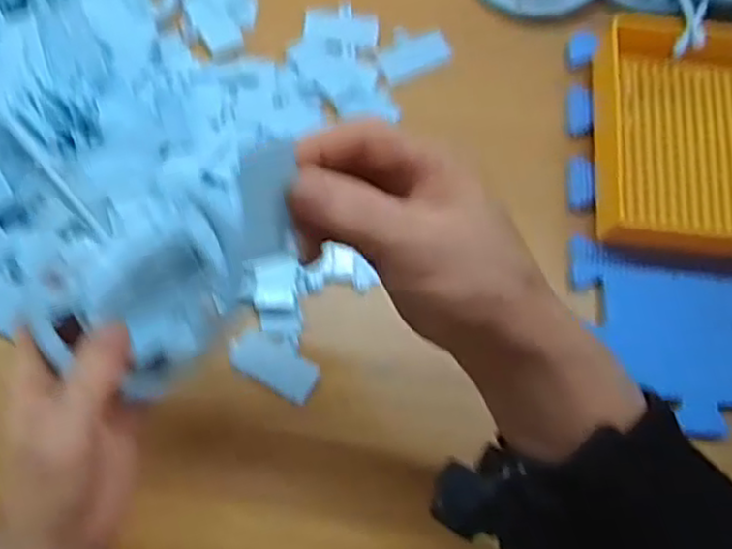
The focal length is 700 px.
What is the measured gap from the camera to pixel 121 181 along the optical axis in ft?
1.383

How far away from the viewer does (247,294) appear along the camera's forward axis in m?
0.429

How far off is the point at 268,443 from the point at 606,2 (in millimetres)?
411

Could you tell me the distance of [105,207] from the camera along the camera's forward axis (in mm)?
411

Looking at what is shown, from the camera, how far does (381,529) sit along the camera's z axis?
400mm

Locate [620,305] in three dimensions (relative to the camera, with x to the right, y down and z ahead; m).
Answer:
(0.157, 0.023, 0.485)

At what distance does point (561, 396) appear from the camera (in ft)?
1.009

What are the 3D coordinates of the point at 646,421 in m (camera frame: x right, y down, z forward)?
(0.120, 0.067, 0.332)

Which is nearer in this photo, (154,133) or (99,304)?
(99,304)

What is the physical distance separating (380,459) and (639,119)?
0.291 metres

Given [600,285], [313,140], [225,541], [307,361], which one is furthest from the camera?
[600,285]

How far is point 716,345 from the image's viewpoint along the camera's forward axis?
489mm

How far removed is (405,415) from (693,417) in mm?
182

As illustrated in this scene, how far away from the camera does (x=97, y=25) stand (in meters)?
0.445

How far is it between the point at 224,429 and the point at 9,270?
0.535 ft

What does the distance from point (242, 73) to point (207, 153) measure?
0.072 m

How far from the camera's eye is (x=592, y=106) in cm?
52.4

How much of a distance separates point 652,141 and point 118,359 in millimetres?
391

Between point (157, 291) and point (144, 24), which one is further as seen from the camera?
point (144, 24)

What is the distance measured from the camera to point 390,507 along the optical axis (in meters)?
0.406

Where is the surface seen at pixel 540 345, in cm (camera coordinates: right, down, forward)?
(6.7, 3.0, 29.5)

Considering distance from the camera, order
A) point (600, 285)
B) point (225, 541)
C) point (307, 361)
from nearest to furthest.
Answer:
point (225, 541) < point (307, 361) < point (600, 285)

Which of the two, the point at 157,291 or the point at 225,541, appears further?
the point at 225,541
